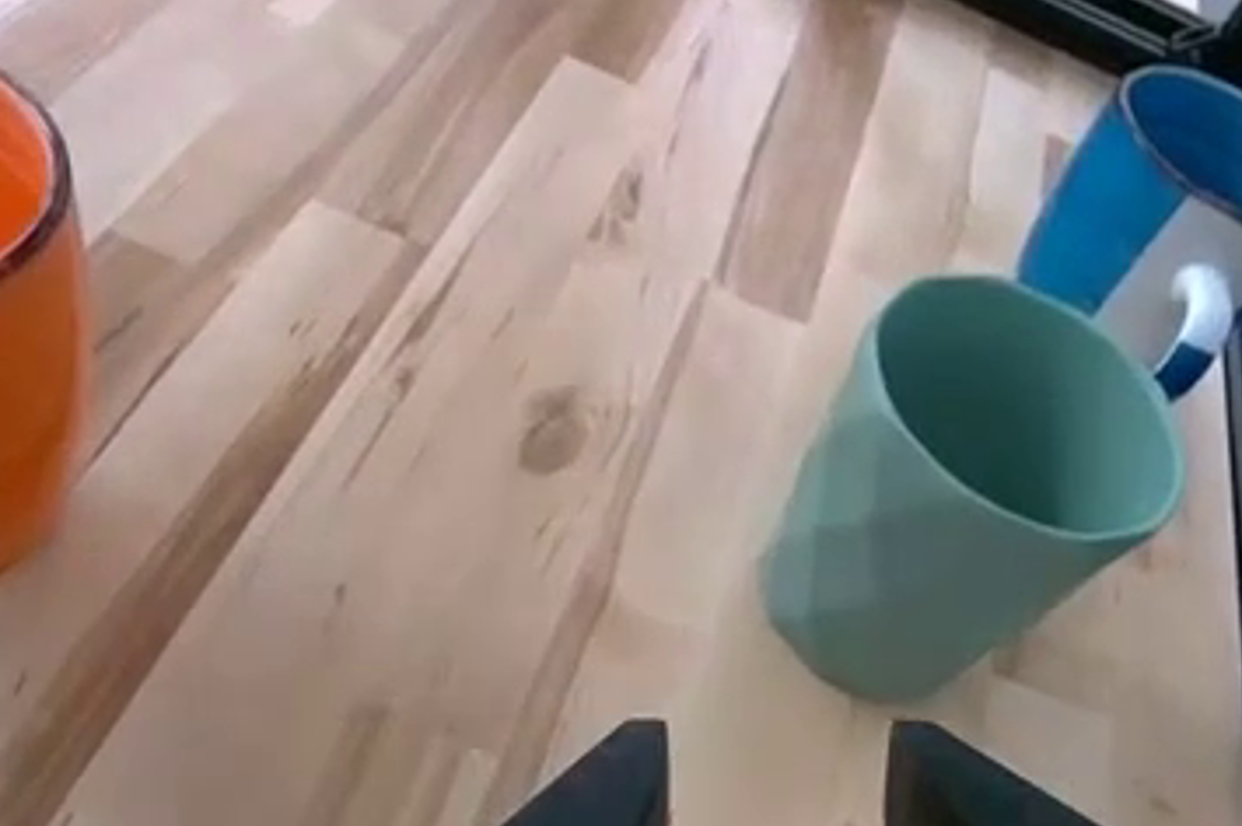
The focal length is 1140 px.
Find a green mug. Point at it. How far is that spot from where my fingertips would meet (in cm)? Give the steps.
Where the fingertips would meet: at (795, 774), depth ≈ 11.0 cm
Green mug: at (928, 474), depth ≈ 26.2 cm
Forward = object depth - fingertip depth = 26.2 - 11.0 = 15.2 cm
Right of the fingertips ≈ 4.5 cm
Down from the fingertips ≈ -4.3 cm
Distance = sqrt(forward^2 + right^2 + down^2) = sqrt(15.2^2 + 4.5^2 + (-4.3)^2) = 16.4 cm
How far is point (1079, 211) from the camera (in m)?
0.401
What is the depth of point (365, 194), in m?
0.392
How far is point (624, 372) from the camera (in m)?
0.382
